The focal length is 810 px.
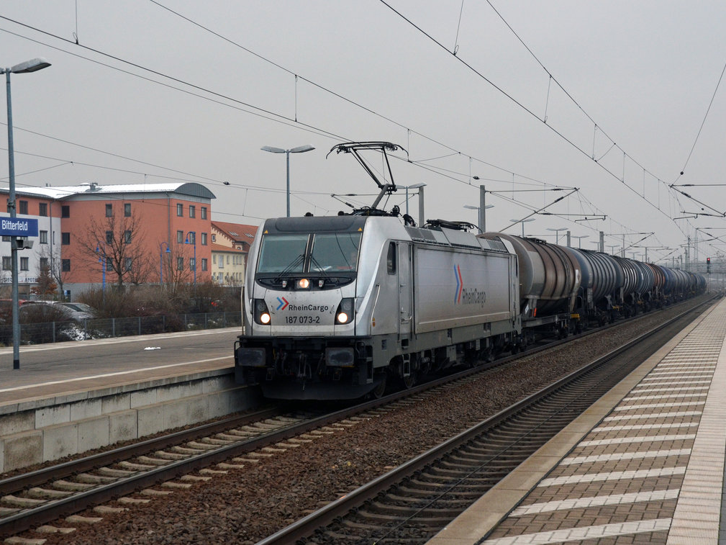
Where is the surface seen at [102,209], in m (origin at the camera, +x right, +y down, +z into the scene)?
(-21.92, -5.27, 68.98)

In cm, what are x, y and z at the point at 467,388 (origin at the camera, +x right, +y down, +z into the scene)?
(216, 240, 1674)

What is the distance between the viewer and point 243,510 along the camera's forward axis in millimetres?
7767

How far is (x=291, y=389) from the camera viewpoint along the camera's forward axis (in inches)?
554

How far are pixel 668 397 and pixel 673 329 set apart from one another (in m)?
24.7

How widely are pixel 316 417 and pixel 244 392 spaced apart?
2.12 m

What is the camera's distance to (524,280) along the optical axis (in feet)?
80.2

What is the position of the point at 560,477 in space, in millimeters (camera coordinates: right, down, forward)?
(1992, 2064, 8110)

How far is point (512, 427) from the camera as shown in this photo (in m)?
12.6

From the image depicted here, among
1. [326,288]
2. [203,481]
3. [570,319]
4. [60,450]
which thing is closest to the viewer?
[203,481]

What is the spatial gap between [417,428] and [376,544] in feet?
17.6

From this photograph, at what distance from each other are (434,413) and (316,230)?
3702mm

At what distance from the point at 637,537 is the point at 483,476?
11.2 ft

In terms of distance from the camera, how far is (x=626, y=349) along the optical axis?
2612cm

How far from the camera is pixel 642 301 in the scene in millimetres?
52709

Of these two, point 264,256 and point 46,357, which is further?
point 46,357

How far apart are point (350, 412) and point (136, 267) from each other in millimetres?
42526

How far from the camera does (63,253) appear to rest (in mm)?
70145

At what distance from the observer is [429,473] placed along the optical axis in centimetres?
947

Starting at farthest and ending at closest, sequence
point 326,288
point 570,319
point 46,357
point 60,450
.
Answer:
point 570,319, point 46,357, point 326,288, point 60,450

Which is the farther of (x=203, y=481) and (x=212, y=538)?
(x=203, y=481)

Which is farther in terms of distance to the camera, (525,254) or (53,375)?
(525,254)

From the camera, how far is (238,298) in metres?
41.6
